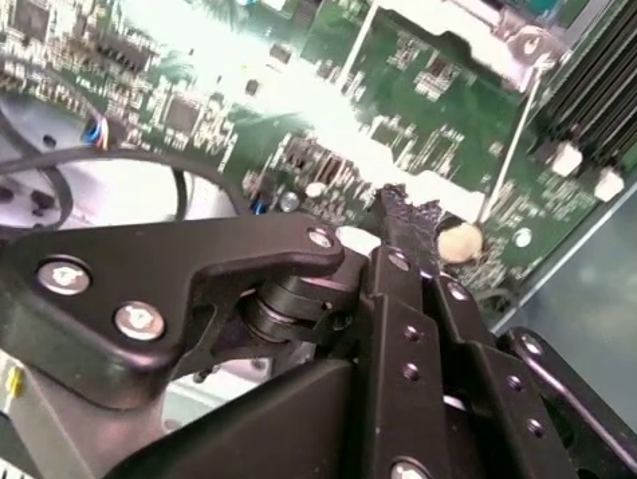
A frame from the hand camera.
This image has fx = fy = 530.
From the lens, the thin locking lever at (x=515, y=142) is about 7.8 inches away.
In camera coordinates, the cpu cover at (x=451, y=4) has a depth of 6.9 inches.
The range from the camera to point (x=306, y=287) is 4.5 inches.
